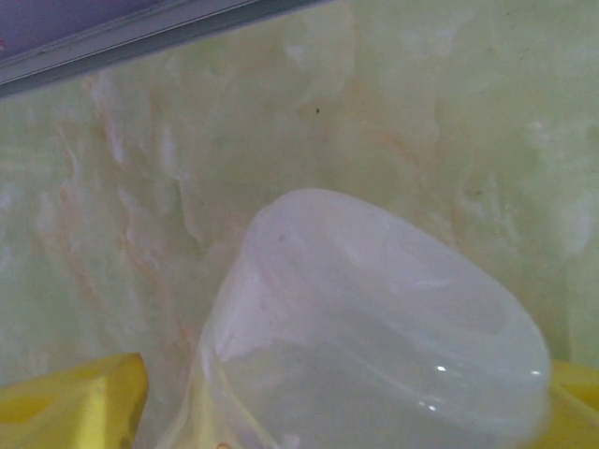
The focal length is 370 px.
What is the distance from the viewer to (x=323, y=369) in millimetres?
97

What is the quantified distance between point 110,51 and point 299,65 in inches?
3.36

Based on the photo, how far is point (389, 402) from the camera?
9.0 centimetres

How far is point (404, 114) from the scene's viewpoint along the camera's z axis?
100mm

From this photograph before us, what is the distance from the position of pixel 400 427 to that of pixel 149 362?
96 millimetres

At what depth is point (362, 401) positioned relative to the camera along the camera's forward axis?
9.3 centimetres

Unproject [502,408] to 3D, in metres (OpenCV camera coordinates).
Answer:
(0.044, 0.040, 0.079)

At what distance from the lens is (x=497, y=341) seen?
85 mm

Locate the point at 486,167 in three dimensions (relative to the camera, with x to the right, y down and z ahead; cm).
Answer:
(4.8, -1.5, 9.4)

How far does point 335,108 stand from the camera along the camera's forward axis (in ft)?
0.351

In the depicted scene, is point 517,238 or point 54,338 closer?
point 517,238

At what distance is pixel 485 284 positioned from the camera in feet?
0.301

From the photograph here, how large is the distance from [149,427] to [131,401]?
6.9 centimetres

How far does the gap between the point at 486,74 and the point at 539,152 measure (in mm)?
24

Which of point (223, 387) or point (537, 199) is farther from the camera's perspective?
point (223, 387)

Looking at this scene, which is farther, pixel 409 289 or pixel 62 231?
pixel 62 231

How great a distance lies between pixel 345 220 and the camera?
101 millimetres
